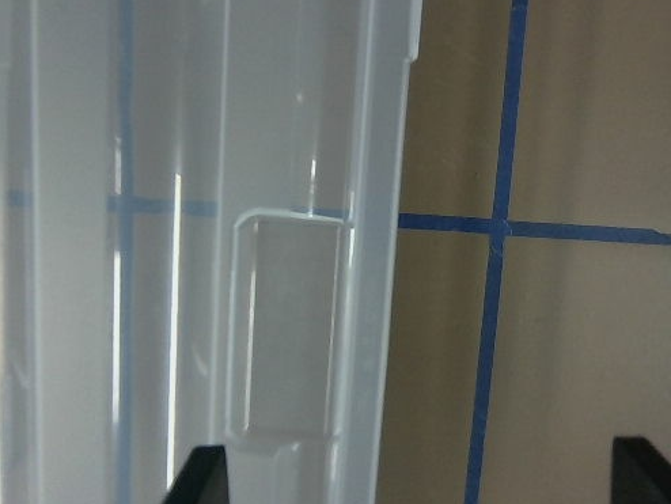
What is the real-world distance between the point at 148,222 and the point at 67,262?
2.27 inches

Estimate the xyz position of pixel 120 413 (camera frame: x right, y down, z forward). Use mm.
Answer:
(-141, 106, 427)

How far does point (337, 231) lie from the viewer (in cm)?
40.2

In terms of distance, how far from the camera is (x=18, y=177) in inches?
15.55

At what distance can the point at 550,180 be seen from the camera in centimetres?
39.5

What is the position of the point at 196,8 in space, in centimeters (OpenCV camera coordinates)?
(-8.3, -14.5, 37.5)

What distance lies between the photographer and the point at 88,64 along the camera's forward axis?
15.04 inches

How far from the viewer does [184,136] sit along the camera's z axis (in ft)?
1.28

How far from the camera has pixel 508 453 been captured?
43.2 cm

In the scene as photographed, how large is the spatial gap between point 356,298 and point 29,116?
0.23m

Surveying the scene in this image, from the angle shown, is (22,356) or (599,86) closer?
(599,86)

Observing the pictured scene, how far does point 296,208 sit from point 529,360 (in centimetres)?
18.4

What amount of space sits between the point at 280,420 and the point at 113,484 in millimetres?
120

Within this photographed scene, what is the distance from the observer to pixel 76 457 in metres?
0.43

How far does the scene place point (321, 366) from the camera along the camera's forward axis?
0.42 meters

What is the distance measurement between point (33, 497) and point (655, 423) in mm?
423

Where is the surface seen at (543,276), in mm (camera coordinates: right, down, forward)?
(136, 16, 407)

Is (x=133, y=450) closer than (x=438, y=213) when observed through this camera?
No

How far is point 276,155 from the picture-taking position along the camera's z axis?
0.39 m

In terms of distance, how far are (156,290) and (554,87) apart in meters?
0.28

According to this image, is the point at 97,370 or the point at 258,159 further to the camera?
the point at 97,370
